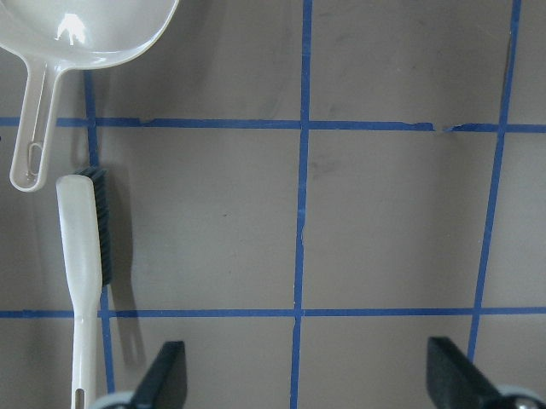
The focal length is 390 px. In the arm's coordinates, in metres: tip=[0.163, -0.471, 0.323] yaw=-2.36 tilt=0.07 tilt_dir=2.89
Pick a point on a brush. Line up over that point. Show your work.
Brush: pixel (82, 191)
Where the gripper would land: (276, 212)
Error right in the image ≈ -0.204 m
Error up in the image ≈ 0.037 m
Image right, in the arm's axes = (cos(yaw), sin(yaw)) = (cos(-2.36), sin(-2.36)) = (-0.710, -0.704)
Image up, in the arm's axes = (-sin(yaw), cos(yaw)) = (0.704, -0.710)
Move = error right × image right + error up × image up = -0.204 × (-0.710, -0.704) + 0.037 × (0.704, -0.710) = (0.171, 0.117) m
Goal = tip + move = (0.163, -0.471) + (0.171, 0.117) = (0.334, -0.354) m
Length of the move = √(0.171² + 0.117²) = 0.207 m
Already lined up (within 0.02 m)? 0.207 ≥ 0.02, so no
